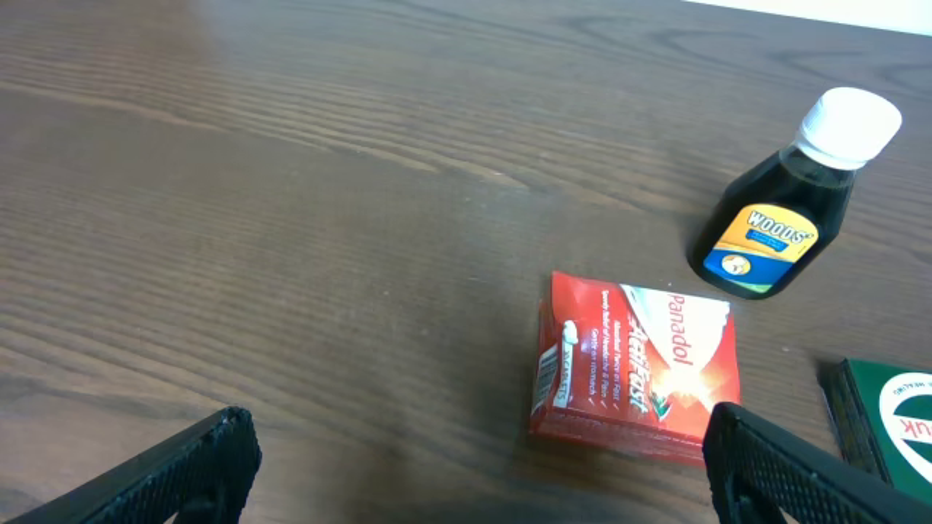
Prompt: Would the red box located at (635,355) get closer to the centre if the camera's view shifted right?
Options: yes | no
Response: yes

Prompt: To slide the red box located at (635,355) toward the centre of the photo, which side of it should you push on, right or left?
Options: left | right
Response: right

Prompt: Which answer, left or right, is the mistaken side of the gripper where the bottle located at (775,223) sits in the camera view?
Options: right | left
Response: left

